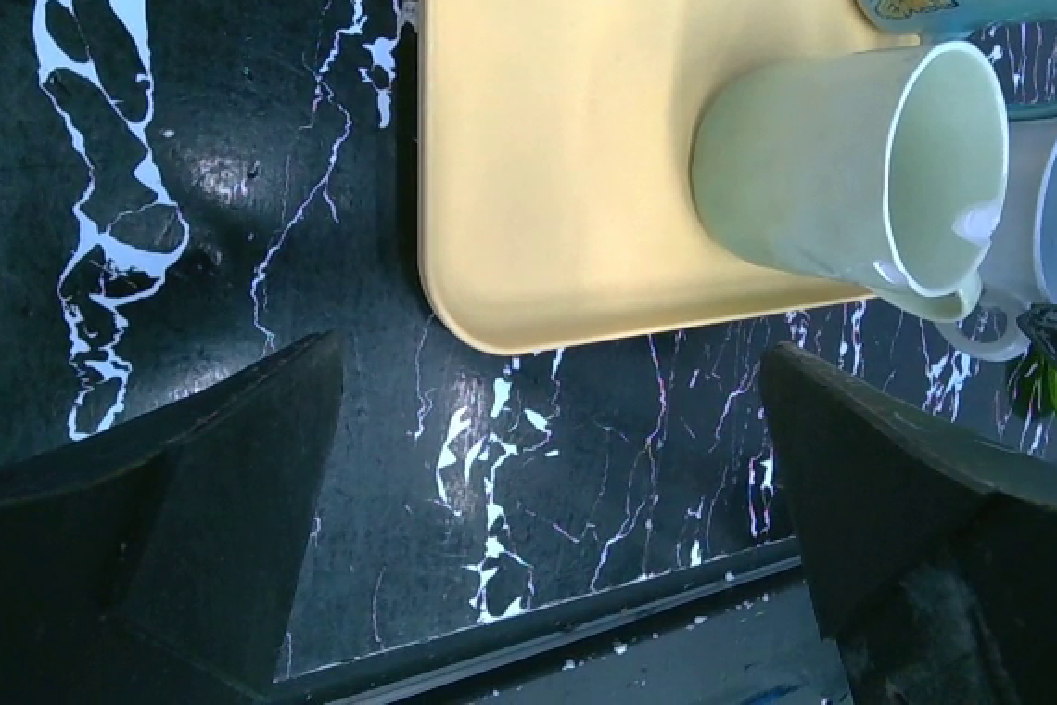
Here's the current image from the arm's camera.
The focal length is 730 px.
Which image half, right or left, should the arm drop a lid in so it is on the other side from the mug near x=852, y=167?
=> Left
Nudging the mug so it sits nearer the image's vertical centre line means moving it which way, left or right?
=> Left
